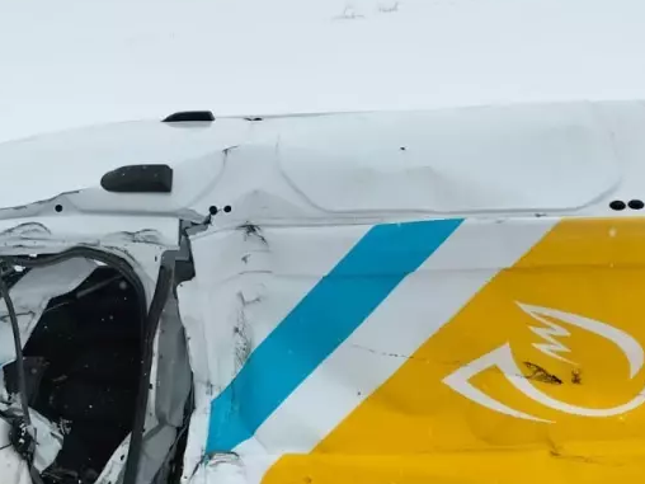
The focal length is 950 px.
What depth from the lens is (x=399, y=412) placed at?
8.45 ft

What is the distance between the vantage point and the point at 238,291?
8.64 feet

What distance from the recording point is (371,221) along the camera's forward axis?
270 centimetres

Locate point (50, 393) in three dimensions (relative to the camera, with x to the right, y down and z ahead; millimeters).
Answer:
(-955, 532, 3227)

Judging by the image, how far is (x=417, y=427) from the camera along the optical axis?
8.44 feet

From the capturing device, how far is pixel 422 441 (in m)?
2.56

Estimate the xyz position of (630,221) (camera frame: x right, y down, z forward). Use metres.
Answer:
(0.79, -0.05, 2.63)

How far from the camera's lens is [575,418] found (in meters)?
2.57

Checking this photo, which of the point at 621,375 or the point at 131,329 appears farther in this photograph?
the point at 131,329

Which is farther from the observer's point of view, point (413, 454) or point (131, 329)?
point (131, 329)

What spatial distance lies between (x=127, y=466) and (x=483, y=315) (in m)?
1.15

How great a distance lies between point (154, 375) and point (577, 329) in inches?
46.5

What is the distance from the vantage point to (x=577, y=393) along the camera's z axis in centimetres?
258

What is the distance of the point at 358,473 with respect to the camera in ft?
8.34

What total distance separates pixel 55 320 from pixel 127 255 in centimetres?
67

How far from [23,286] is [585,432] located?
1636mm

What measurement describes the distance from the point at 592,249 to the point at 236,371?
0.99 metres

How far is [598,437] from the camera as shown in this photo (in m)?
2.56

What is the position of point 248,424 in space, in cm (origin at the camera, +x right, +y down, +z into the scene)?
(-21, 50, 258)

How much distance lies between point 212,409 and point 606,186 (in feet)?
4.13
